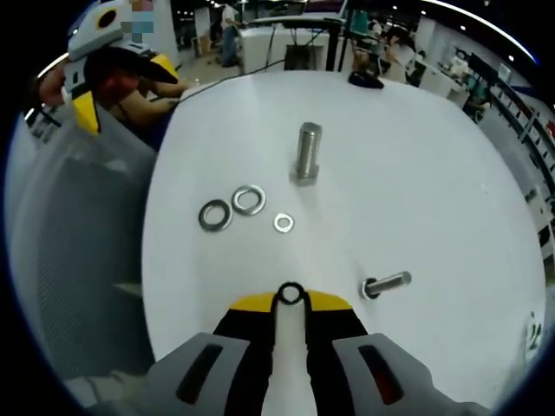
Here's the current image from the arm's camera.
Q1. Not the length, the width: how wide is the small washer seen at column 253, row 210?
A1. 3.5 centimeters

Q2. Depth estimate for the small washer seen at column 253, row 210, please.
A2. 18.0 centimeters

